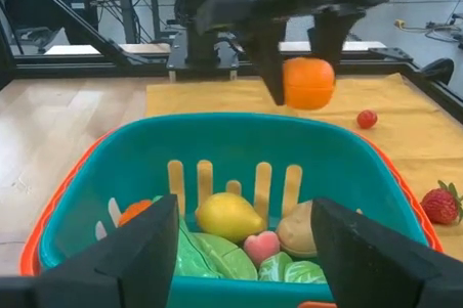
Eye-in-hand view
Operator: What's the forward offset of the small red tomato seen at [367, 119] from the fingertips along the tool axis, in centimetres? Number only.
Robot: 33.9
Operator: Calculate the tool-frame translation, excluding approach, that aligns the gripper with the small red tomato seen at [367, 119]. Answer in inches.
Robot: right: 7.6 and down: 1.8
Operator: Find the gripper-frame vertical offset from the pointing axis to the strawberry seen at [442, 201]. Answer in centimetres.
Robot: down: 8.5
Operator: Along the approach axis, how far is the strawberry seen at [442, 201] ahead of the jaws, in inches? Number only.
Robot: 7.1
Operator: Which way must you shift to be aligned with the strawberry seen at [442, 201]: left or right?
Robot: right
